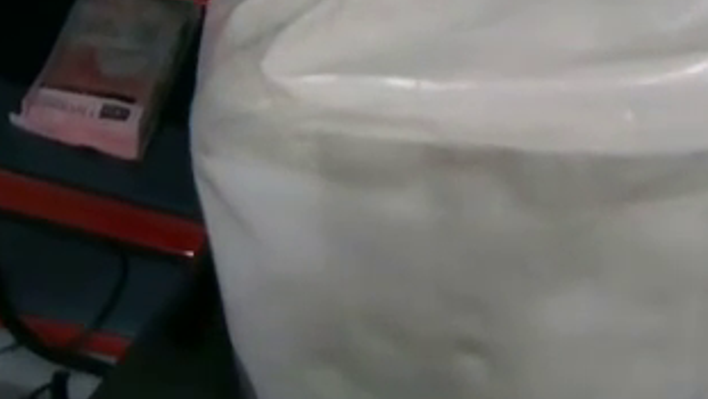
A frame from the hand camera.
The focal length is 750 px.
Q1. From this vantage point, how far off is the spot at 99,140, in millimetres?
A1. about 791 millimetres

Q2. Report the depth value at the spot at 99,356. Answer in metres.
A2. about 1.135 metres

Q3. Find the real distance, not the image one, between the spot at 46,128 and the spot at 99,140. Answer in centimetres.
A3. about 5.2 centimetres

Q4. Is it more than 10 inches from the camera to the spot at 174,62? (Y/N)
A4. Y

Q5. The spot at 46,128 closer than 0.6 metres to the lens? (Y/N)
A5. N

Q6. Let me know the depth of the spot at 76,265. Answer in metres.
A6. about 1.150 metres

